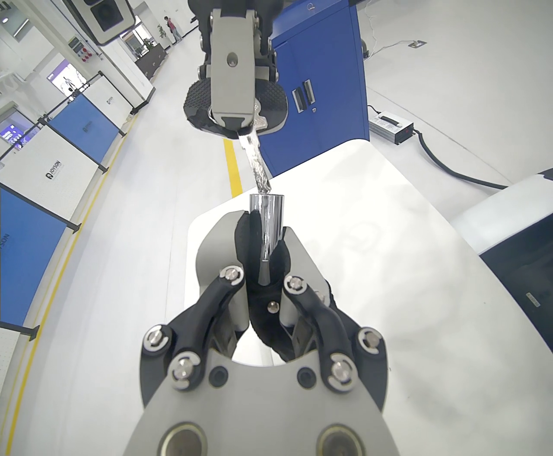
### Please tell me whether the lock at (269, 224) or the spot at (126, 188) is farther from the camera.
the spot at (126, 188)

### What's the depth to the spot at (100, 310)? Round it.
1.6 m

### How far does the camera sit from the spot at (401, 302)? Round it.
0.3 m

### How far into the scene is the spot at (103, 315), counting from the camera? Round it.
1.6 m

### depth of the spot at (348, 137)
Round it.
1.2 m

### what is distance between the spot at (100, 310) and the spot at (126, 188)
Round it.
1.7 m

